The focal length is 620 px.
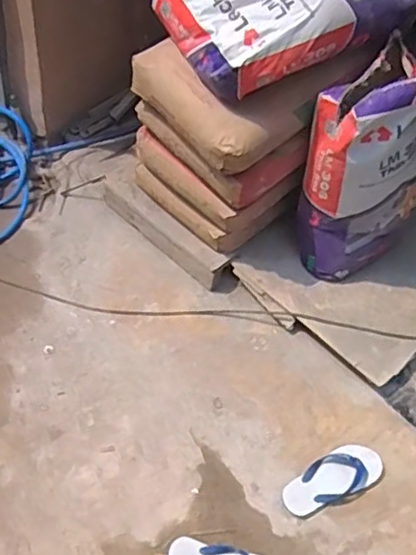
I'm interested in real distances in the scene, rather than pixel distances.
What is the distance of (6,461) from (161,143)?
92.9 cm

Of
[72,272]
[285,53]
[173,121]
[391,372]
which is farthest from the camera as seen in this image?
[72,272]

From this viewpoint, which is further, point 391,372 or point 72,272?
point 72,272

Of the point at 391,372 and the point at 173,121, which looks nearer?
the point at 173,121

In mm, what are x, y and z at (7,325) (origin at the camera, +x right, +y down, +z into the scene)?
(-583, 139, 1758)

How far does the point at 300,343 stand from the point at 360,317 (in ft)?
0.59

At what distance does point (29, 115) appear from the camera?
6.971 feet

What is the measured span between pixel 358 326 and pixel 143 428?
0.65 metres

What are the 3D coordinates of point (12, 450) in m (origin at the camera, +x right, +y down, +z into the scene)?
(-0.505, 0.445, 1.556)

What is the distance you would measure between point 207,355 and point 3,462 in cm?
60.5

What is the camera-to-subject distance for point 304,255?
175.6cm

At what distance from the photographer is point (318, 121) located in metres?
1.48

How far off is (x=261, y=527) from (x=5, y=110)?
157.7 centimetres

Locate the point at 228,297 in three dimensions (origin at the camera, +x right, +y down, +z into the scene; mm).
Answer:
(59, 60, 1801)

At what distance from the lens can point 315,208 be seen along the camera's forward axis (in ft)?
5.40

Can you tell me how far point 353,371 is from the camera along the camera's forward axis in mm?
1694

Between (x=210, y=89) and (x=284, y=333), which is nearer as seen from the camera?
(x=210, y=89)

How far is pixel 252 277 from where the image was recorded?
1.80m

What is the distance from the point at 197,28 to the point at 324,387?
0.97m

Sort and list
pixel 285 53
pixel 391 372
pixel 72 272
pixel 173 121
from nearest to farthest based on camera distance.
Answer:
pixel 285 53, pixel 173 121, pixel 391 372, pixel 72 272

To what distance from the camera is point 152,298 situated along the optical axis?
1816 millimetres

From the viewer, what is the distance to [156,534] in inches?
57.80

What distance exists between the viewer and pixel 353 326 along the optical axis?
172.0 cm
